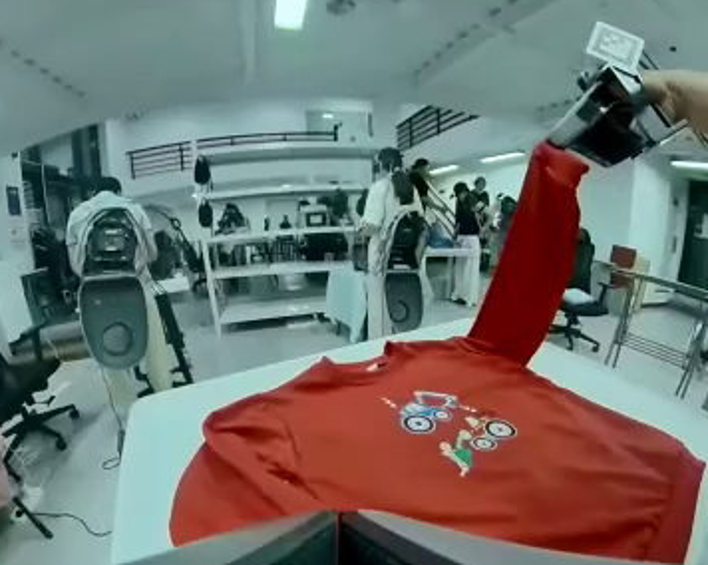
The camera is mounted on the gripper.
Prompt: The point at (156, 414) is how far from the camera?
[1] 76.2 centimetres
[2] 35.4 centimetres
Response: [2]

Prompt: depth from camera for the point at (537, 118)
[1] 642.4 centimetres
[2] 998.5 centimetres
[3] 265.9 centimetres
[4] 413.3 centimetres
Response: [4]

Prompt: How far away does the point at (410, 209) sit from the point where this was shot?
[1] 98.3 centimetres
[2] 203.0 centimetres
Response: [2]

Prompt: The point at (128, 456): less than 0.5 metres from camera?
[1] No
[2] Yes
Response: [2]

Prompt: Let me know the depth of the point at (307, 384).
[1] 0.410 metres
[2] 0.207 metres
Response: [1]

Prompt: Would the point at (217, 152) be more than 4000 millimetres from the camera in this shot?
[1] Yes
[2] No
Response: [2]

